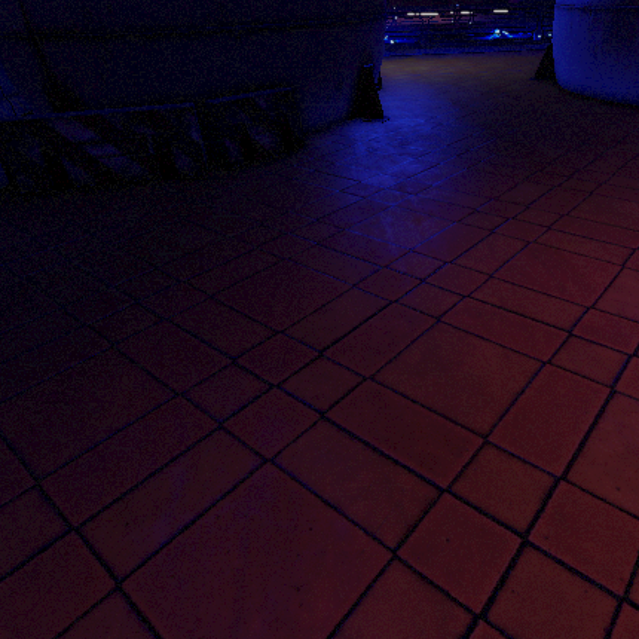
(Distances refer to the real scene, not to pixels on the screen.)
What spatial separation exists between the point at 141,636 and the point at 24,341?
272cm

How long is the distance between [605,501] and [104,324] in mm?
3742

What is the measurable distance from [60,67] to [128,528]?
801cm

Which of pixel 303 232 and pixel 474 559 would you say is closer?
pixel 474 559

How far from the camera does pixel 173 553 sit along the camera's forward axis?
230 cm

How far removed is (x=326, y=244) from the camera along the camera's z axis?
16.4 feet

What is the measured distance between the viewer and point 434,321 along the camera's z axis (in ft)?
12.1

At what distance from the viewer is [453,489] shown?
2404 mm

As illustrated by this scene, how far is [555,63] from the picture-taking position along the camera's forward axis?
464 inches

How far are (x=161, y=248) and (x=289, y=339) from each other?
2.27 metres

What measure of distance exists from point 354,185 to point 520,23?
37.3 meters

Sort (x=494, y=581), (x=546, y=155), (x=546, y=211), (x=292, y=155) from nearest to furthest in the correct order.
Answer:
1. (x=494, y=581)
2. (x=546, y=211)
3. (x=546, y=155)
4. (x=292, y=155)

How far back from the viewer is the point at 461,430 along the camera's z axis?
108 inches

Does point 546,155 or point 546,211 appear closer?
point 546,211

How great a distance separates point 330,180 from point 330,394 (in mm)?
4330

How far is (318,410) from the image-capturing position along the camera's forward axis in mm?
2989

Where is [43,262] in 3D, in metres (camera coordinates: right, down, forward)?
(-2.73, -0.56, 5.13)

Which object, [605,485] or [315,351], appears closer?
[605,485]

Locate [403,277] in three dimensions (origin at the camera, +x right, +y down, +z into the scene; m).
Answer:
(0.79, -0.38, 4.30)

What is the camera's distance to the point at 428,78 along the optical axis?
13.9 metres

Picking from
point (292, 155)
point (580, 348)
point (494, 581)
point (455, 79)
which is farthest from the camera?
point (455, 79)

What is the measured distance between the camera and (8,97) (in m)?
11.6

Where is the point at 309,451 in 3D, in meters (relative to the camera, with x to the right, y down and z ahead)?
(-0.04, 0.76, 2.73)
